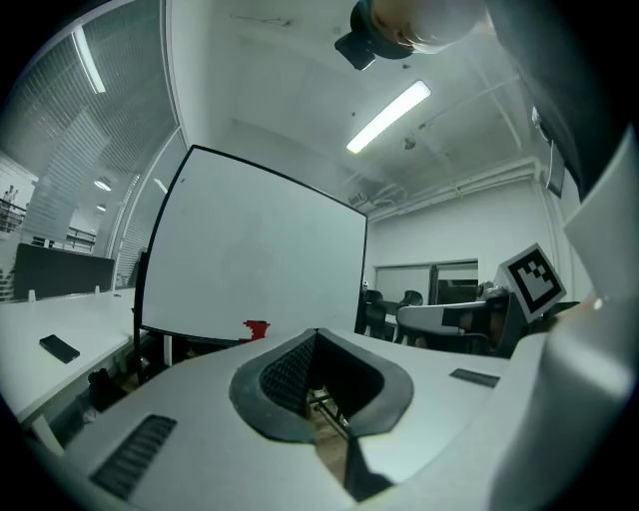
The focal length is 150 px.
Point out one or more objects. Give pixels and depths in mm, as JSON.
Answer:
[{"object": "eraser", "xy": [257, 328], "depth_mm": 579}]

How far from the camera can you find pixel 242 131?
6.942ft

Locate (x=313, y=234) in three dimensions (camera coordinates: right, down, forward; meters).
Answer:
(-0.023, -0.108, 0.759)

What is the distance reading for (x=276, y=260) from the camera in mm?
650

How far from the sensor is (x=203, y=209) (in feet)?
1.670

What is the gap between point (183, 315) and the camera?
1.437 ft

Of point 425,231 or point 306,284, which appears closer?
point 306,284

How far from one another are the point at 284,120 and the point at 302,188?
2.278m

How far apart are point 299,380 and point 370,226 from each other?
397.9 cm

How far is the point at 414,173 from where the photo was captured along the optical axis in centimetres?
228.2

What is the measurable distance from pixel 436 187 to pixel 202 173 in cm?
340.2

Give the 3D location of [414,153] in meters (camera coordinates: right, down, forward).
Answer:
(1.605, -1.689, 1.959)

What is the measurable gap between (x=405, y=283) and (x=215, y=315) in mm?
3147

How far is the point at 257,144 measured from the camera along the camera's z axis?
227.1 cm

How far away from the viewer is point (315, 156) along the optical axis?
2.644 meters

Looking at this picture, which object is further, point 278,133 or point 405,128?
point 278,133

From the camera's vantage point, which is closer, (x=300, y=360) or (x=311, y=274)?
(x=300, y=360)

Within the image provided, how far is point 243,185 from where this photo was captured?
1.960 ft
